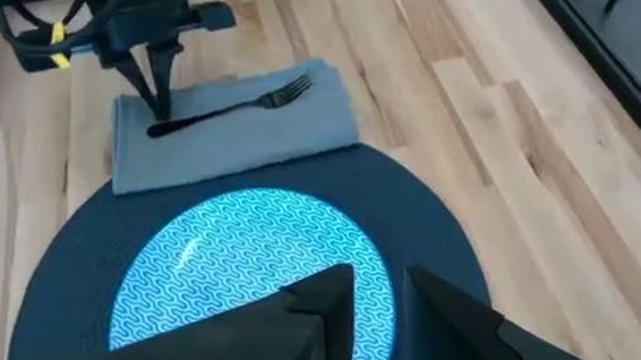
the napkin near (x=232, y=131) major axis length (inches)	9
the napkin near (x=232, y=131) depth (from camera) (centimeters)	43
